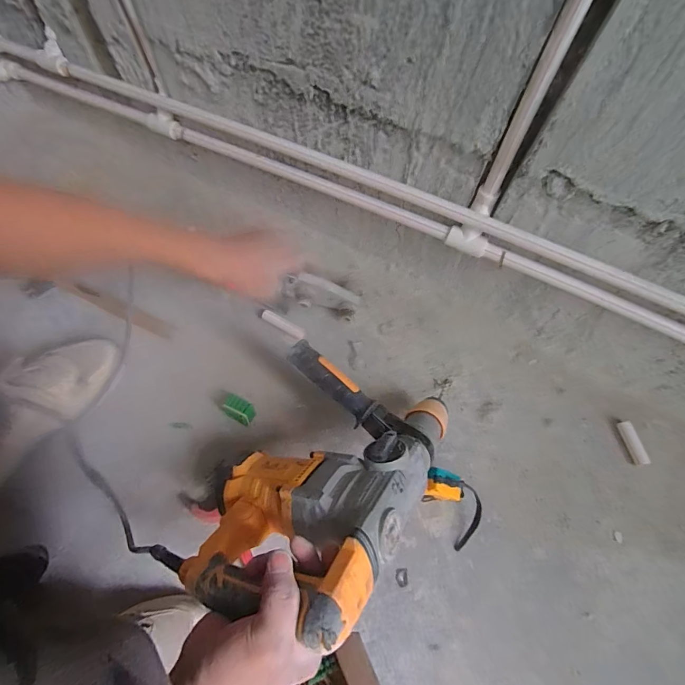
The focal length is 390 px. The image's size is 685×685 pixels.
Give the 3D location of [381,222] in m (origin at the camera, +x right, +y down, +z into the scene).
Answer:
(0.064, -0.196, 0.640)

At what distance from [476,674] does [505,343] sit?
1.550 feet

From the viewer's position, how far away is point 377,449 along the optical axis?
432 millimetres

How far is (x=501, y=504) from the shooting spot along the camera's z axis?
0.580m

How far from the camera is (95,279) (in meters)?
0.711

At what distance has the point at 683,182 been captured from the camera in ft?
1.287

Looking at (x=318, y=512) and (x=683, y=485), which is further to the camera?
(x=683, y=485)

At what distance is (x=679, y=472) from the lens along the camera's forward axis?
0.607 meters

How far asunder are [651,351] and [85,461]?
2.789 feet

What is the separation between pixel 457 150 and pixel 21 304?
767mm

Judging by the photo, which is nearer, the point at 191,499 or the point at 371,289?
the point at 191,499

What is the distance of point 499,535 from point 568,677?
16.7cm

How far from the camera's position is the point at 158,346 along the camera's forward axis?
0.668m

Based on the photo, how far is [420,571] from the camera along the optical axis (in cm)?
53.7

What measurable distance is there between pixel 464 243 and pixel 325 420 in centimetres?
34.0

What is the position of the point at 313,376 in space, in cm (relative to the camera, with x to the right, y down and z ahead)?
(-3.8, 4.4, 50.9)

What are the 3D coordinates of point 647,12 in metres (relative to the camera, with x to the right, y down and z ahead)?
(0.244, -0.263, 0.312)

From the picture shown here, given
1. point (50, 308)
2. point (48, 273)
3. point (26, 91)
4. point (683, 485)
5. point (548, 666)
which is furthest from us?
point (26, 91)

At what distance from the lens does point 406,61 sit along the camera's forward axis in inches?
16.79

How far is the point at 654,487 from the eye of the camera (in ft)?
1.956

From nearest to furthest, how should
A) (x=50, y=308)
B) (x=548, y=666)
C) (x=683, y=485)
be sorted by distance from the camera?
(x=548, y=666) < (x=683, y=485) < (x=50, y=308)

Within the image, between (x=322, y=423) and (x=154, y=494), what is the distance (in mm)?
261

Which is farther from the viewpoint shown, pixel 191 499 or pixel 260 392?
pixel 260 392
